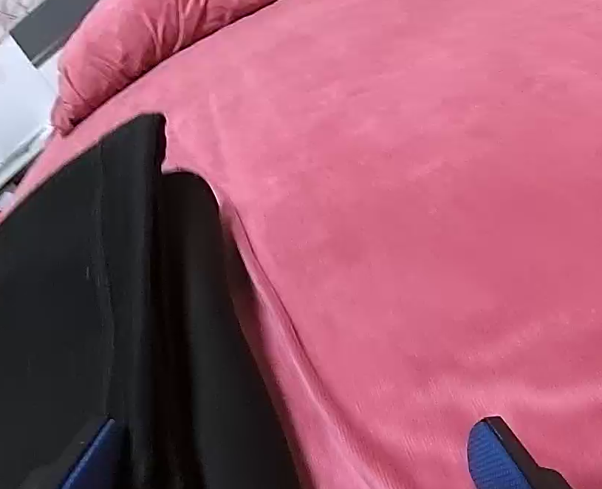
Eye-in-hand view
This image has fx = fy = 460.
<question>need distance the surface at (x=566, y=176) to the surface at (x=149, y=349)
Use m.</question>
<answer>approx 0.196 metres</answer>
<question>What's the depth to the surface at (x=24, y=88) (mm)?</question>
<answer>It's 1496 millimetres away.</answer>
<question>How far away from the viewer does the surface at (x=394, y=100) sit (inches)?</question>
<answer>The surface at (x=394, y=100) sits about 12.1 inches away.</answer>
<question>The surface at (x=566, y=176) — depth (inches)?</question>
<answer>Maybe 7.5 inches.</answer>
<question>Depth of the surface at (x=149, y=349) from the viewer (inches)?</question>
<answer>Approximately 5.2 inches.</answer>
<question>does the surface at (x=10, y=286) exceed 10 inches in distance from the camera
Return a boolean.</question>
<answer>false</answer>
